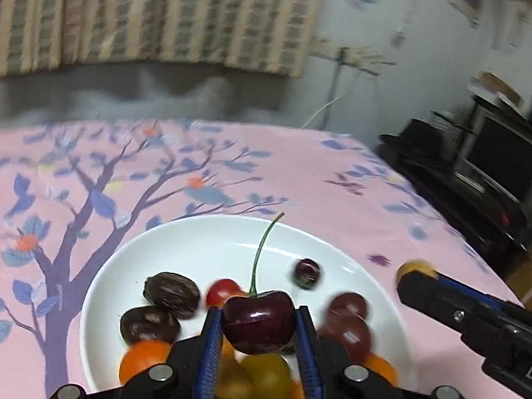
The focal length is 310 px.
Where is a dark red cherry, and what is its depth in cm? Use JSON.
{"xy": [260, 327], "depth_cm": 10.9}
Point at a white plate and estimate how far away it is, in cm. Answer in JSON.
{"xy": [187, 247], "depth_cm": 28.0}
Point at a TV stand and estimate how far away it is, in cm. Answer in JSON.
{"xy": [474, 210], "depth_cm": 86.7}
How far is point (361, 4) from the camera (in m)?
0.861
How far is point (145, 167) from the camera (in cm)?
40.3
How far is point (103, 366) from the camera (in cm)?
16.4
